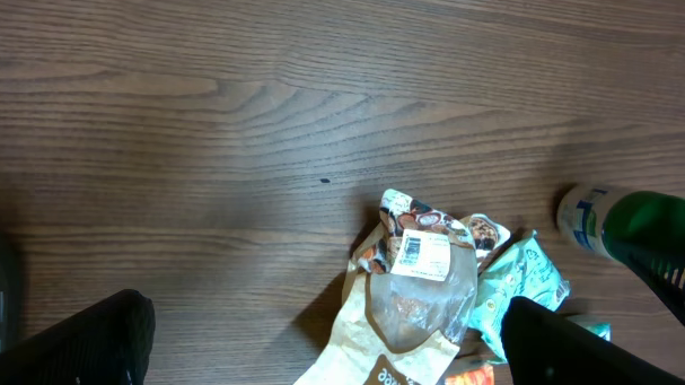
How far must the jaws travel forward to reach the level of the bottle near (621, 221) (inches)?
About 7.5 in
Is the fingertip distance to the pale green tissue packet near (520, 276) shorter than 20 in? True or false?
True
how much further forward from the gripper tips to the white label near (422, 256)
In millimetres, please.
About 165 mm
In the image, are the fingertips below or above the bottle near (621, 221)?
Below
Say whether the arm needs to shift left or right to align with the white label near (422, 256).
Right
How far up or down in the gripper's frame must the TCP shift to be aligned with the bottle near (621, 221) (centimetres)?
9.3 cm down
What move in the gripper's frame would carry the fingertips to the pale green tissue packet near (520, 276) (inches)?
7.4 in to the right, 6.4 in down, 8.0 in forward
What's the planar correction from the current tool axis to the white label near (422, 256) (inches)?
3.1 in to the right, 4.3 in down
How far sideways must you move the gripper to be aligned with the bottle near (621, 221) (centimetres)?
25.2 cm to the right
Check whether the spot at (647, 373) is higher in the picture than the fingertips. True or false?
False
